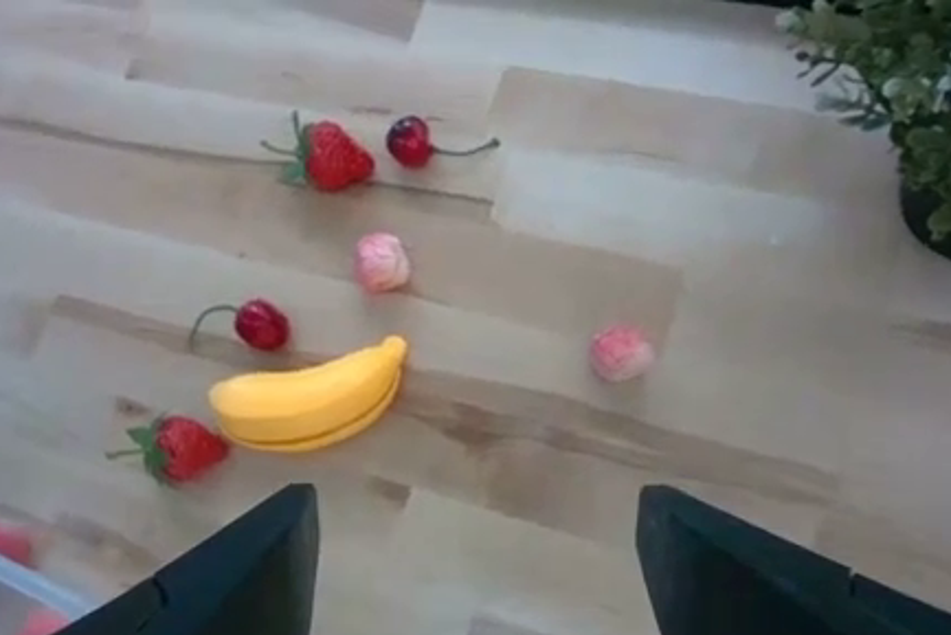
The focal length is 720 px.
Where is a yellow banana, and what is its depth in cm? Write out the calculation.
Pixel: (306, 396)
Endpoints: (219, 427), (403, 379)
Span in pixels = sqrt((403 - 219)**2 + (427 - 379)**2) = 190 px
True span ~ 8.8 cm
Distance from the camera = focal length * true span / span in pixels = 720 * 8.8 / 190 = 33.3 cm
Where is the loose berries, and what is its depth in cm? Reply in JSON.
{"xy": [334, 157], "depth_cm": 34.7}
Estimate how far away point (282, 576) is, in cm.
8.3
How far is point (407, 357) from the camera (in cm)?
34.6
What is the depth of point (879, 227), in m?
0.32
